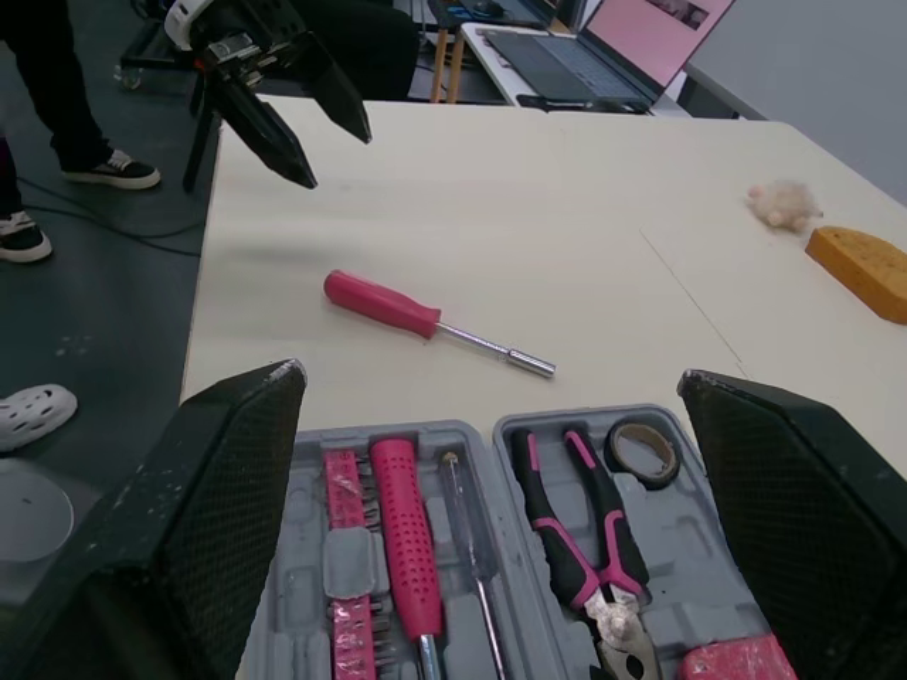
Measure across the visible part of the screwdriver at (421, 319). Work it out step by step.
True size: about 17.2 cm
Edges: (325, 283), (555, 369)
Apparent size = sqrt((555 - 325)^2 + (369 - 283)^2) = 246 px
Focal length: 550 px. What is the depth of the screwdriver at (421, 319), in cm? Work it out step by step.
Depth = focal length * true size / apparent size = 550 * 17.2 / 246 = 38.5 cm
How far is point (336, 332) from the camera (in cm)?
38.4
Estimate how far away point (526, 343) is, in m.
0.398
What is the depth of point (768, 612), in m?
0.076
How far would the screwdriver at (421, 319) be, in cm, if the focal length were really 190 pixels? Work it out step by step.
Depth = focal length * true size / apparent size = 190 * 17.2 / 246 = 13.3 cm
